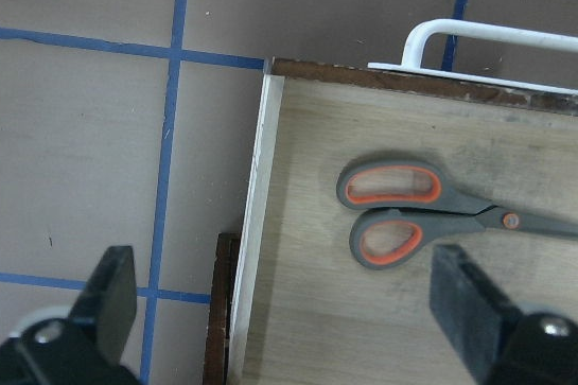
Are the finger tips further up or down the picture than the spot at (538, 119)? Down
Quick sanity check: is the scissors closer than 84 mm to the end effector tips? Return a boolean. False
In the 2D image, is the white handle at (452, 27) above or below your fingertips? Above
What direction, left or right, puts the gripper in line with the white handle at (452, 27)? right
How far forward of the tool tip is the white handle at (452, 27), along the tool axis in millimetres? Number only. 147
